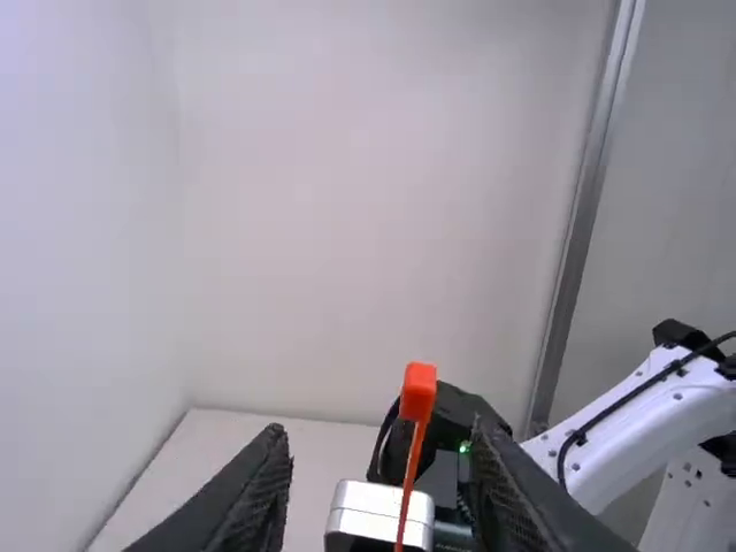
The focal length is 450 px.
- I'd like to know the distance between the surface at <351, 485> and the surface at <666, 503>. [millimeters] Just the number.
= 382
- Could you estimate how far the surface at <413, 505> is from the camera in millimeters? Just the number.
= 177
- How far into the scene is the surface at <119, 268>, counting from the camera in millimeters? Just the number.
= 725
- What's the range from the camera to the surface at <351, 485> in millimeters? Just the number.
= 185
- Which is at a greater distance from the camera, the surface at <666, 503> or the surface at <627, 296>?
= surface at <627, 296>
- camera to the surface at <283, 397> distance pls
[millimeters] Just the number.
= 1030
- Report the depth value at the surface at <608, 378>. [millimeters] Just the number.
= 1002
